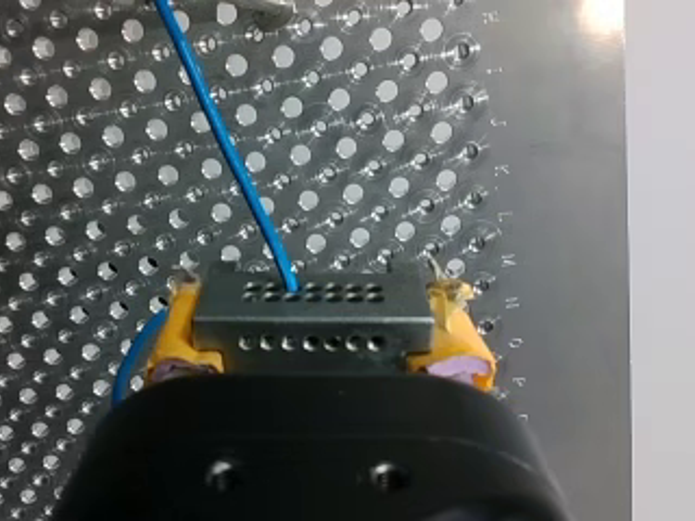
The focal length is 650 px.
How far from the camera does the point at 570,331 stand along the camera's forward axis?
0.329 meters

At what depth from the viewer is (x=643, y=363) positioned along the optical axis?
35.0 centimetres

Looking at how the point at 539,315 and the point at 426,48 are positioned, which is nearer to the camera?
the point at 426,48

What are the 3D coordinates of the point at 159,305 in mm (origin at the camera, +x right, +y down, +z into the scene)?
(-98, 23, 337)

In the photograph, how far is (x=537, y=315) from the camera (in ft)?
1.075

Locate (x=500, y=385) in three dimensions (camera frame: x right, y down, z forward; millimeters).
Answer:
(79, 64, 340)

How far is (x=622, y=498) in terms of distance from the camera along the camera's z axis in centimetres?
35.6

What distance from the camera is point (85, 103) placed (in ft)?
1.013

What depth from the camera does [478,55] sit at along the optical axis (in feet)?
0.962

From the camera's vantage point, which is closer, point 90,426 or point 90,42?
point 90,42

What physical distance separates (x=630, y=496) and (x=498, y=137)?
20.6cm

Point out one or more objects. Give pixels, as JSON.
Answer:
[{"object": "grey connector", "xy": [309, 320]}, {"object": "blue cable", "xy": [226, 153]}]

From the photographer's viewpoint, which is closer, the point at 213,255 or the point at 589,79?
the point at 589,79

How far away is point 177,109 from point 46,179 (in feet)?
0.253

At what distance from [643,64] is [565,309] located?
0.118 meters

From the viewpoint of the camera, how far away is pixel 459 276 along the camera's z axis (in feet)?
1.063

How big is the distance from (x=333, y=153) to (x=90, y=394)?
0.190 meters

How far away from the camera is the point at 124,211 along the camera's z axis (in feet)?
1.062
